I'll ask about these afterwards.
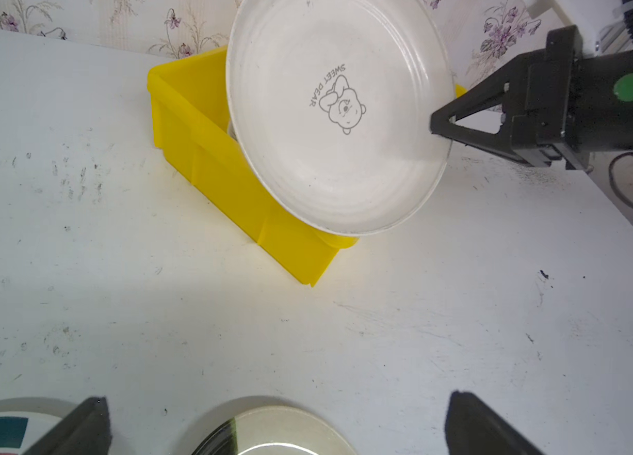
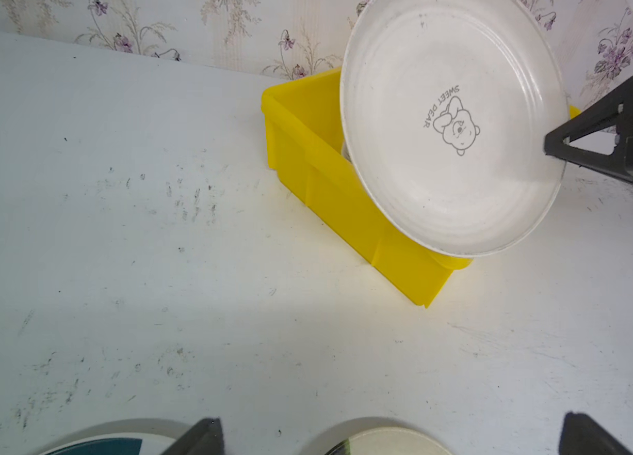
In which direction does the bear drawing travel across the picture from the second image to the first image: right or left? left
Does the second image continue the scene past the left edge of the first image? yes
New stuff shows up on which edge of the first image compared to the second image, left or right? right
